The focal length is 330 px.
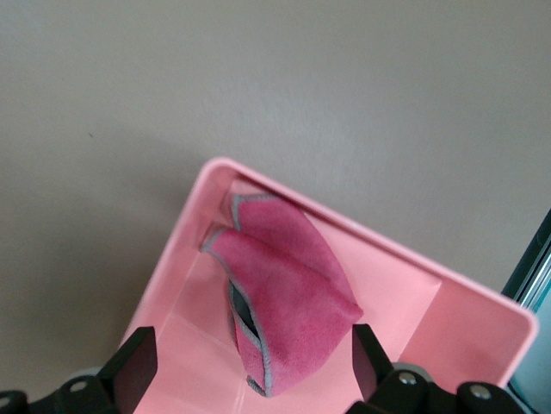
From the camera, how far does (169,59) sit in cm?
29.2

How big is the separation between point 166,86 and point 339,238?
209mm

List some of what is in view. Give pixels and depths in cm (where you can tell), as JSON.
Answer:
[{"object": "bin", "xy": [387, 247]}, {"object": "cloth", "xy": [288, 285], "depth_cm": 28.4}]

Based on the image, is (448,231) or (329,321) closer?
(329,321)

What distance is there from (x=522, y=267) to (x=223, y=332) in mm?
300

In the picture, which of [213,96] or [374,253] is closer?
[213,96]

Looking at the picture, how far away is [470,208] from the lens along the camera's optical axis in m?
0.314

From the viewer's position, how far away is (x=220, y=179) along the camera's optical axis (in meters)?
0.261

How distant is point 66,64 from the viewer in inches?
11.44

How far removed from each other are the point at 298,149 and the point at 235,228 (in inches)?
3.58

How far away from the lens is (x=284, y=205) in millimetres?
292

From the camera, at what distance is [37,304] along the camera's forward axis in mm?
316

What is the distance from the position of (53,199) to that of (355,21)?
0.316 metres

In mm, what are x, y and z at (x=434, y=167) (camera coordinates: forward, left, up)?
(308, -145, 38)

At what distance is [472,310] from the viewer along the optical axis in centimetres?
27.7

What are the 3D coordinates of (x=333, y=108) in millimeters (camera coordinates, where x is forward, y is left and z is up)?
(299, -50, 90)

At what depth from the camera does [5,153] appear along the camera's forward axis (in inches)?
11.74
